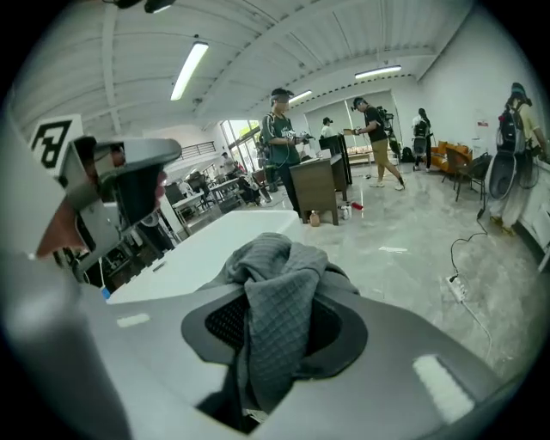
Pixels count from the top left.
- the spot at pixel (248, 182) observed depth: 2.91 m
- lens-to-spot at pixel (278, 186) distance: 4.44 m
- distant one of the spot at pixel (329, 235), the spot at pixel (264, 102): the spot at pixel (264, 102)
